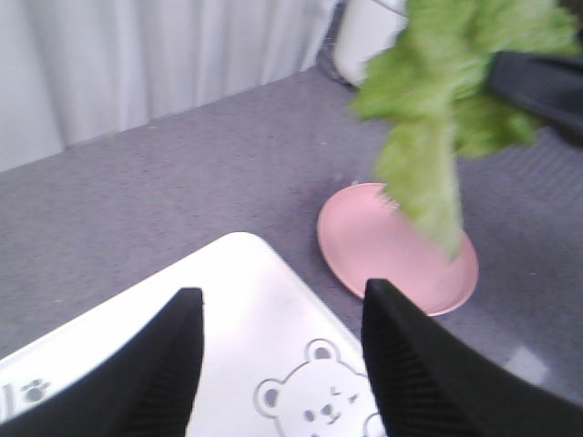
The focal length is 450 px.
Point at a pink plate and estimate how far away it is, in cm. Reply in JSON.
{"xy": [367, 240], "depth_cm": 57.6}
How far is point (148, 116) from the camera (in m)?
0.66
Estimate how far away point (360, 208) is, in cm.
60.5
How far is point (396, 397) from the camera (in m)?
0.09
